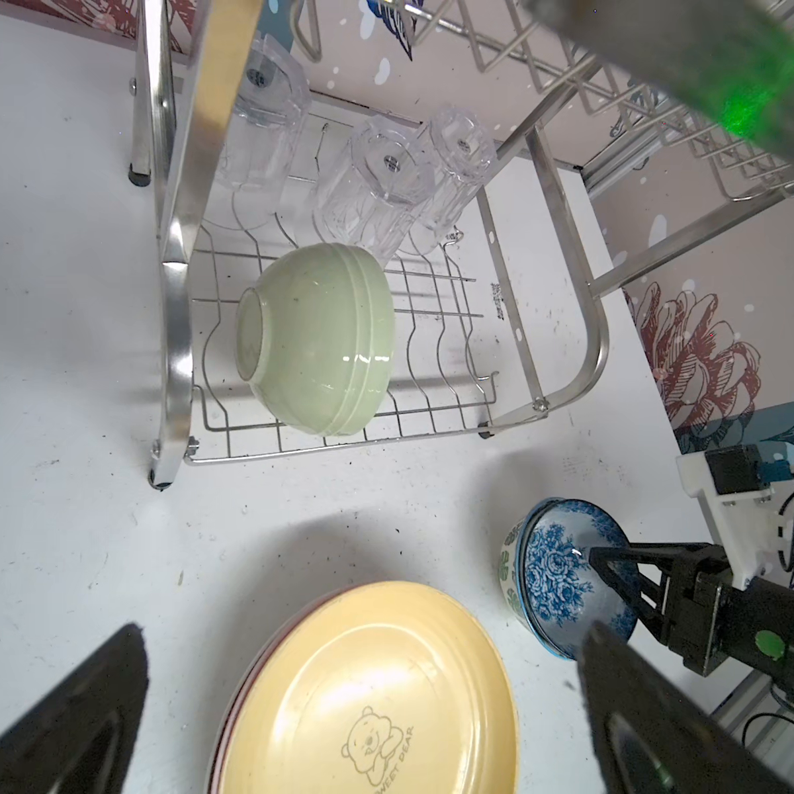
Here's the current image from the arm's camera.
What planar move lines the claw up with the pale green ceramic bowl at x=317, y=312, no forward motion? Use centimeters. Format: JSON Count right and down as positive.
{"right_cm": -2.0, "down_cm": -1.5}
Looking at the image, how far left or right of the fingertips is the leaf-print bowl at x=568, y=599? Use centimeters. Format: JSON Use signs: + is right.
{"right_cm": 19.2}
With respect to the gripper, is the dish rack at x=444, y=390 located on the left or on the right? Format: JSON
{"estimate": "right"}
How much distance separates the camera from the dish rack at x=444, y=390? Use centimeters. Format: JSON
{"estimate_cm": 45.5}
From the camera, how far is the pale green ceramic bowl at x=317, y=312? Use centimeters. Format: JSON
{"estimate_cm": 23.4}
